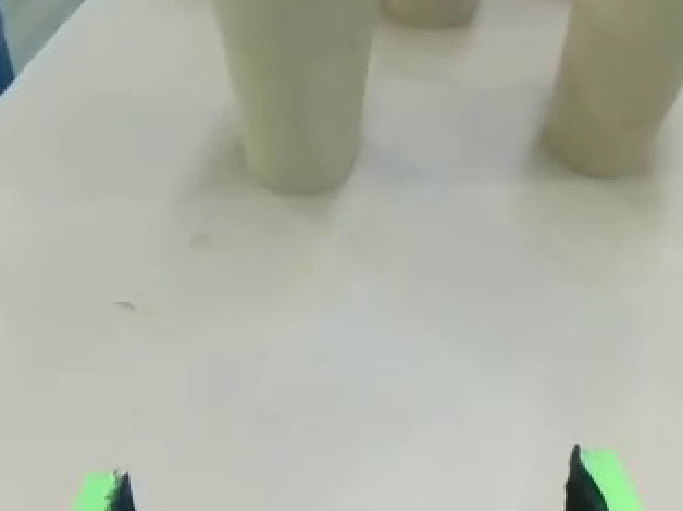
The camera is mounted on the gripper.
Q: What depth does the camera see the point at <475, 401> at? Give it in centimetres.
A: I'd estimate 39cm.
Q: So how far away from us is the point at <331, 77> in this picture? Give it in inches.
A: Approximately 15in.
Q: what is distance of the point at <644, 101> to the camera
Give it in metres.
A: Roughly 0.41m.
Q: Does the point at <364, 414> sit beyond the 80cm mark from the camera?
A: no
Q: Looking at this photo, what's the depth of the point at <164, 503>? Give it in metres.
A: About 0.36m from the camera.
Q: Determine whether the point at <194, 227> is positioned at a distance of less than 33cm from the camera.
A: no
